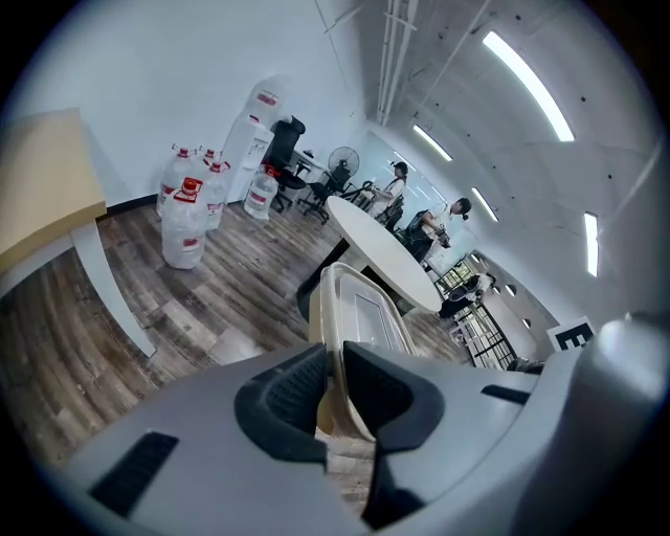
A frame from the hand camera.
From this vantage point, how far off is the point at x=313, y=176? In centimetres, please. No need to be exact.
253 cm
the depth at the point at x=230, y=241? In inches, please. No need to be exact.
49 in
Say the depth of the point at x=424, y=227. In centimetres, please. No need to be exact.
207 cm
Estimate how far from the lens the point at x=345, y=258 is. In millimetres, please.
2399 mm
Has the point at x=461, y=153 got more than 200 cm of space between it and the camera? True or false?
true
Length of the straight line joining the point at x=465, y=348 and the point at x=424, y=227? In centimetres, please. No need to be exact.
344 cm
